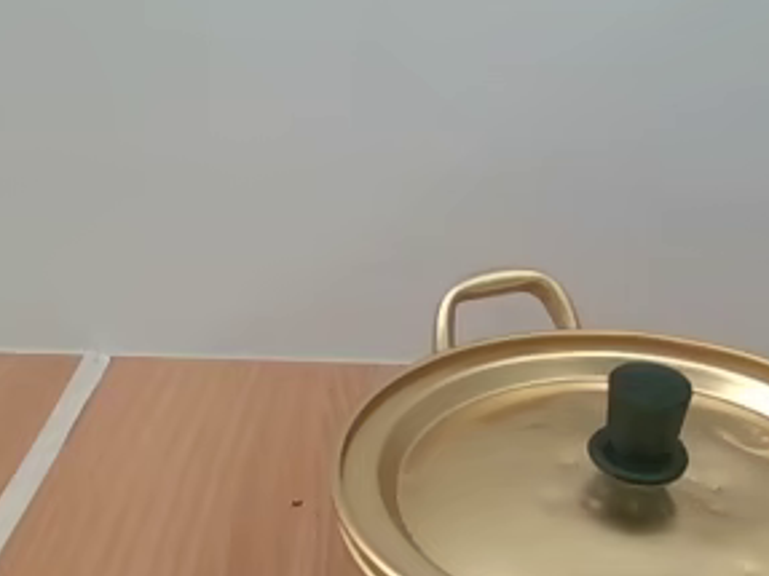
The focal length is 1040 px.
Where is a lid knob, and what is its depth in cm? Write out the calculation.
Position in the image: (639, 451)
Endpoints: (637, 483), (642, 363)
Span in the image = √((642 − 637)² + (483 − 363)²) = 120 px
True span ≈ 3.3 cm
Depth = focal length × true span ÷ span in the image = 1040 × 3.3 ÷ 120 = 28.6 cm
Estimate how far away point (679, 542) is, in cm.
26.3
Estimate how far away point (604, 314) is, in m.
0.49
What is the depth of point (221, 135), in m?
0.44
